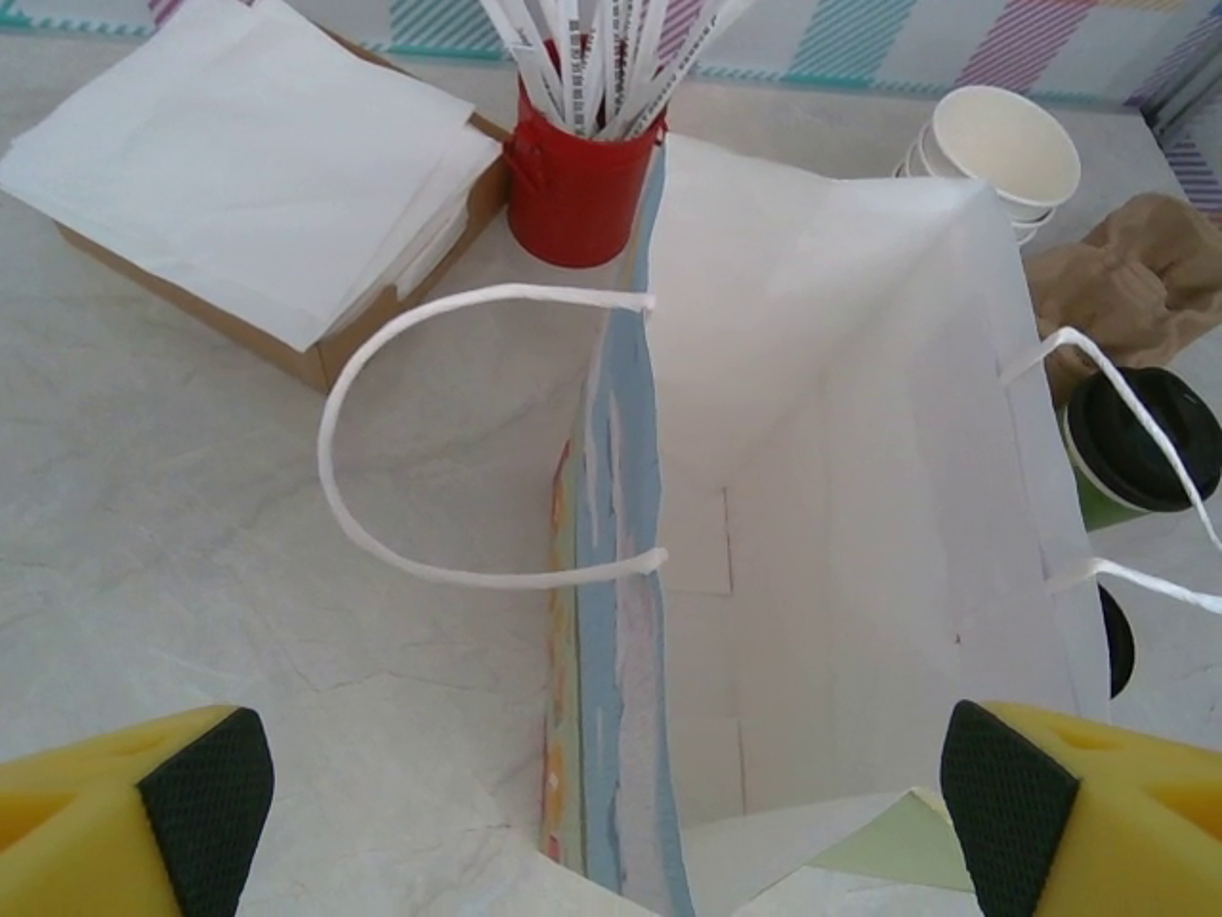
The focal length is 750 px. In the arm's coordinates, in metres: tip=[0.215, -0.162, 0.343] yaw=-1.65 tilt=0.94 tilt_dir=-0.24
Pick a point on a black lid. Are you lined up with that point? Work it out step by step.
Black lid: pixel (1117, 449)
Where the gripper would land if it went straight down: (464, 819)
Error right in the picture ≈ 0.332 m
Error up in the picture ≈ 0.177 m
Picture right, in the arm's axes = (cos(yaw), sin(yaw)) = (cos(-1.65), sin(-1.65)) = (-0.079, -0.997)
Picture up, in the arm's axes = (-sin(yaw), cos(yaw)) = (0.997, -0.079)
Move = error right * picture right + error up * picture up = 0.332 * (-0.079, -0.997) + 0.177 * (0.997, -0.079) = (0.150, -0.345) m
Goal = tip + move = (0.215, -0.162) + (0.150, -0.345) = (0.365, -0.507) m
Length of the move = sqrt(0.150^2 + (-0.345)^2) = 0.376 m
Lined up (within 0.02 m)? 0.376 >= 0.02, so no
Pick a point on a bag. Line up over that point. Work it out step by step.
Bag: pixel (825, 419)
Where the gripper would land if it went straight down: (464, 819)
Error right in the picture ≈ 0.141 m
Error up in the picture ≈ 0.159 m
Picture right, in the arm's axes = (cos(yaw), sin(yaw)) = (cos(-1.65), sin(-1.65)) = (-0.079, -0.997)
Picture up, in the arm's axes = (-sin(yaw), cos(yaw)) = (0.997, -0.079)
Move = error right * picture right + error up * picture up = 0.141 * (-0.079, -0.997) + 0.159 * (0.997, -0.079) = (0.147, -0.153) m
Goal = tip + move = (0.215, -0.162) + (0.147, -0.153) = (0.362, -0.315) m
Length of the move = sqrt(0.147^2 + (-0.153)^2) = 0.212 m
Lined up before moving (within 0.02 m)? 0.212 >= 0.02, so no
